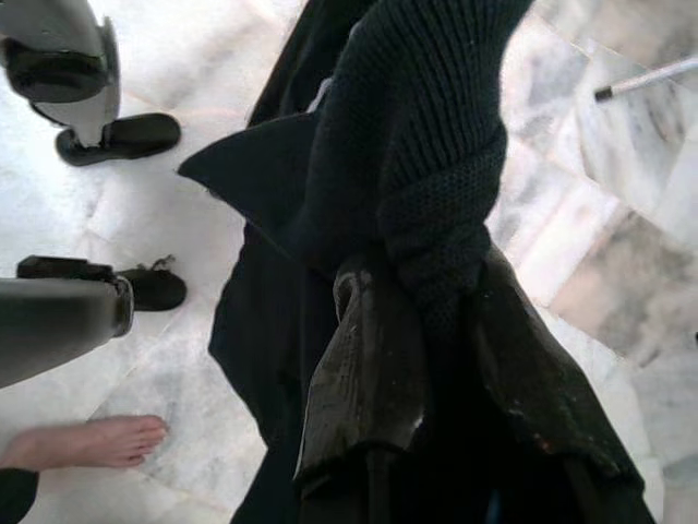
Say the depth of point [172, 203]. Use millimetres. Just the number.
744
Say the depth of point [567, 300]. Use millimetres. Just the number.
950
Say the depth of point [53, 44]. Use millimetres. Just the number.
337
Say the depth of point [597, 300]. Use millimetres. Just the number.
967
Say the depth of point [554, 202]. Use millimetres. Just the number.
948
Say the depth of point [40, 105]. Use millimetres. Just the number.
403
